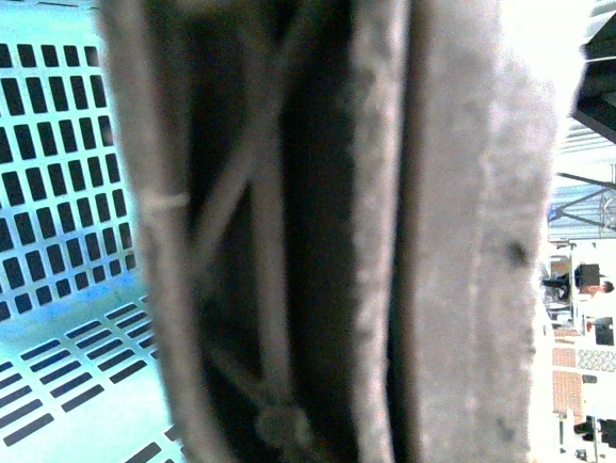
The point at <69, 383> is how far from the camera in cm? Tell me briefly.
Estimated at 23.9 cm.
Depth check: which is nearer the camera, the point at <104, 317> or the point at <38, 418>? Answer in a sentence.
That would be the point at <38, 418>.
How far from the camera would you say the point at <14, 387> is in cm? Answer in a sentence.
I'd estimate 23.3 cm.
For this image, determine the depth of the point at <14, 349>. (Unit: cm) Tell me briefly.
About 25.6 cm from the camera.
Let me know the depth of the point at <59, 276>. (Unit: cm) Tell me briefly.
27.4 cm.
